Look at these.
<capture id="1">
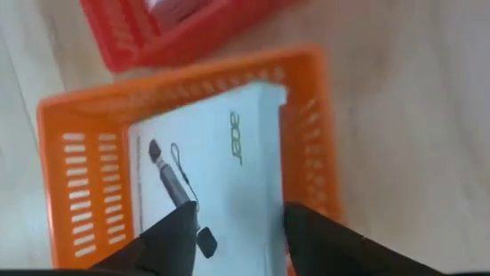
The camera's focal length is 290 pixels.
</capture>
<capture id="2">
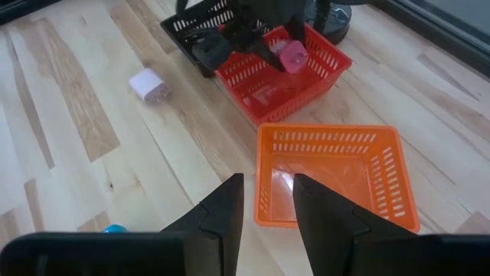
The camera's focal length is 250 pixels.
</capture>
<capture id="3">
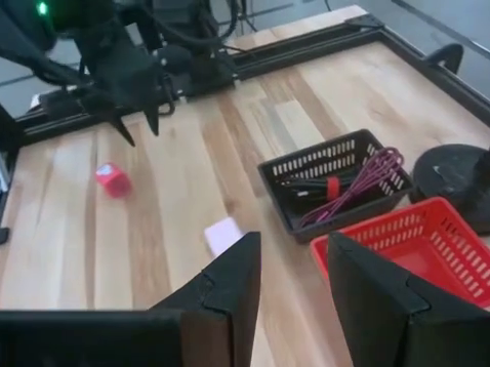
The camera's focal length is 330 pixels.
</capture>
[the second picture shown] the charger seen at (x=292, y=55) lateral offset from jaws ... 49 mm to the right
